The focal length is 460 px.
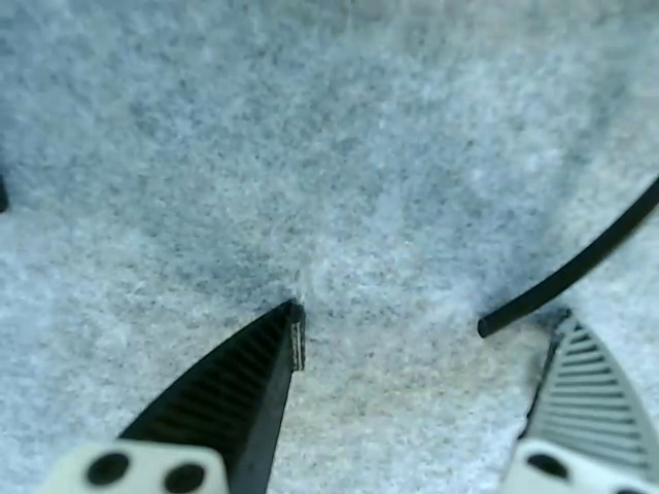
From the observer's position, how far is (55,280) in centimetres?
11.5

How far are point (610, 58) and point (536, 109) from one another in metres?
0.014

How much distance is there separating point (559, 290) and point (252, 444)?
0.072 meters

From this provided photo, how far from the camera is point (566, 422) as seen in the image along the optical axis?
84 mm

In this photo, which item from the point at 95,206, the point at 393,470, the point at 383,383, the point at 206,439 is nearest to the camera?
the point at 206,439

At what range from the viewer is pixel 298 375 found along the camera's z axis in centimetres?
13.1

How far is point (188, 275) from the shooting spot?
0.113m

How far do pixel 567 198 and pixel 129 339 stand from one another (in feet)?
0.370

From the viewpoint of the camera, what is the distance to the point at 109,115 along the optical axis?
0.299ft

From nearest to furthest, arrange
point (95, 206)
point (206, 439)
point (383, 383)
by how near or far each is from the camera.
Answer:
point (206, 439), point (95, 206), point (383, 383)

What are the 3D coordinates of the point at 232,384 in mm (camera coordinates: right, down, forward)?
(-19, 27, 94)

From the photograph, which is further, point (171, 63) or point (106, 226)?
point (106, 226)

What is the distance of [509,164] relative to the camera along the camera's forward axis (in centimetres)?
9.3

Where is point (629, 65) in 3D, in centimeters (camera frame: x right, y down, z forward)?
(5.3, -3.2, 8.2)

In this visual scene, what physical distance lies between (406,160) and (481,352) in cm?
6.0

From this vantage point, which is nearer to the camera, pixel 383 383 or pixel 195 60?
pixel 195 60

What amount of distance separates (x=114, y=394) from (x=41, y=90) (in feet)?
0.294

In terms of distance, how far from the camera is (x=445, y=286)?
11.1 cm

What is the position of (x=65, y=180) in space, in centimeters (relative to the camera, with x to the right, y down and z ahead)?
(-5.6, -1.4, 10.0)

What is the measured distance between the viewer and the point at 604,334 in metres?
0.118

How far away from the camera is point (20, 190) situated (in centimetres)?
10.1

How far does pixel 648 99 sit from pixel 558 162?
0.060 ft

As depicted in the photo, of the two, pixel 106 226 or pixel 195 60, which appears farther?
pixel 106 226
